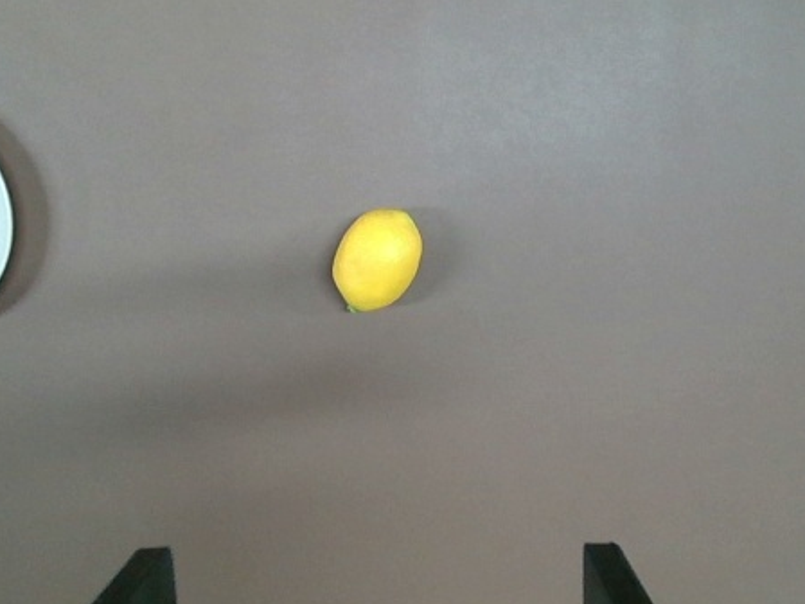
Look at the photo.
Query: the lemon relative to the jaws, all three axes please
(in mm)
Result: 21 mm left, then 57 mm up, then 368 mm forward
